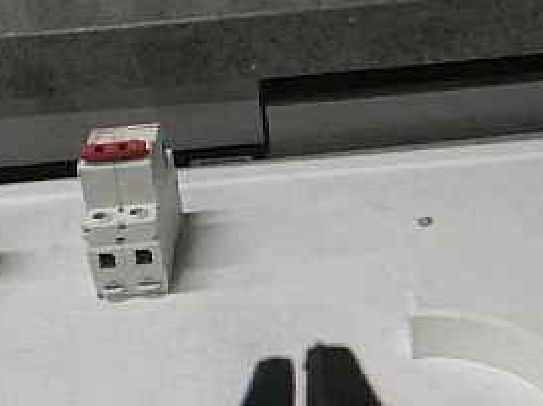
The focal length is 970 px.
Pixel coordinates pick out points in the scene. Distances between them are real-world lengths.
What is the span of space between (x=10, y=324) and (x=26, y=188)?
0.463 feet

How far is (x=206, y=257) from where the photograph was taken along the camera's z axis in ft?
1.63

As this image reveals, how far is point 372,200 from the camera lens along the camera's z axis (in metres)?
0.53

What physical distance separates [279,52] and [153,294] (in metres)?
0.16

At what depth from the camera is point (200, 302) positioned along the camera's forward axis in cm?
46.3

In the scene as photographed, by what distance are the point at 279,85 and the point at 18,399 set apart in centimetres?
25.0

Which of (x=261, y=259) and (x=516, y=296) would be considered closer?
(x=516, y=296)

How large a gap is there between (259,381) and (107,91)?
47.2cm

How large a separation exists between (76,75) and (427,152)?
0.682 ft

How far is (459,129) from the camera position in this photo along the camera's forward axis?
581mm

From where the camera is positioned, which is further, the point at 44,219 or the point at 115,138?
the point at 44,219

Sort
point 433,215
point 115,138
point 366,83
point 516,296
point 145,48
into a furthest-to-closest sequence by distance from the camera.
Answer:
point 366,83, point 145,48, point 433,215, point 115,138, point 516,296

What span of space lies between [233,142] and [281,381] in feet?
1.60

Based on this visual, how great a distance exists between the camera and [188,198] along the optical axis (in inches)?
21.86

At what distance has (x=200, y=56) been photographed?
0.54m

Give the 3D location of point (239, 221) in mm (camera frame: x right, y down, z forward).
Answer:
(-17, 10, 525)

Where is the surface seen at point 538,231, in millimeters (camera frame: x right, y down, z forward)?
(133, 14, 484)

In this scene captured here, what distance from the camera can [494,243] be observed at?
480 millimetres

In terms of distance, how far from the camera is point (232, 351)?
427mm

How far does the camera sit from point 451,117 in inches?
22.71

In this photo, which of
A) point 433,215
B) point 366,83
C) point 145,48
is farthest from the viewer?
point 366,83

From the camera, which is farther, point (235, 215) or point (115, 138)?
point (235, 215)

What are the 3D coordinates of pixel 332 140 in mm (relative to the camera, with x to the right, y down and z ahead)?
(37, -38, 587)
